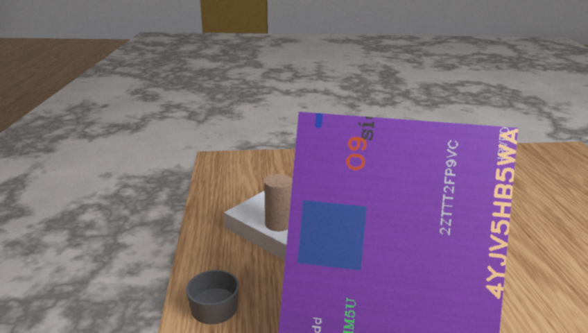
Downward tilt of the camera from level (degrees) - 27 degrees
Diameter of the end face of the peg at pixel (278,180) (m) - 0.020 meters
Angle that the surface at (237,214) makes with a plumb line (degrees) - 89 degrees
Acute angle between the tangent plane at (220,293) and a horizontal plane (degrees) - 0 degrees
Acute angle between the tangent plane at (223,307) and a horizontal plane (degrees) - 85 degrees
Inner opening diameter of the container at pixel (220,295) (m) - 0.028 meters
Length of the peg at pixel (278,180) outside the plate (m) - 0.035 meters
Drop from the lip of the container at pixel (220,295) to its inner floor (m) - 0.013 meters
